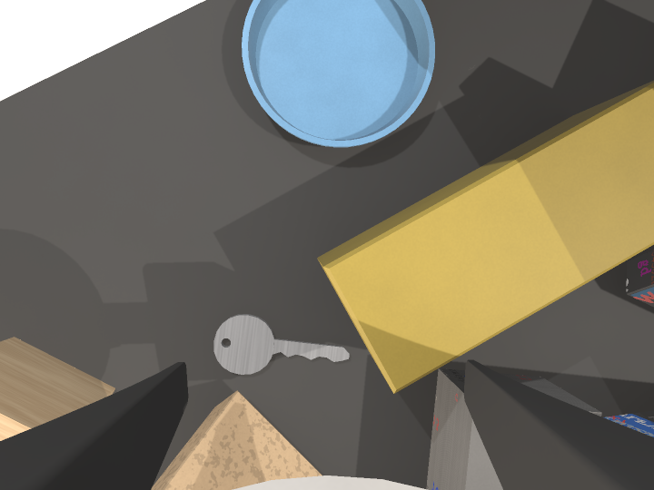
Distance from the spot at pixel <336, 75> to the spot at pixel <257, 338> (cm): 11.6
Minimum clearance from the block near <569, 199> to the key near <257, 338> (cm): 0.8
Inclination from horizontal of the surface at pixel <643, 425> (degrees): 90
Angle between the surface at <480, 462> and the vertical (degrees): 90
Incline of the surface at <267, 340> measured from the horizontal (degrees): 0
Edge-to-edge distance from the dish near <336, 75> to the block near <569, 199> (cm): 3.1
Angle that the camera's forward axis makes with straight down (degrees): 4
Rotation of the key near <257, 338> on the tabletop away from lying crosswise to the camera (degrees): 2
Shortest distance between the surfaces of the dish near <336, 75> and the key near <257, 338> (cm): 7.6
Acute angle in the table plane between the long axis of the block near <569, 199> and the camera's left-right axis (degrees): 29
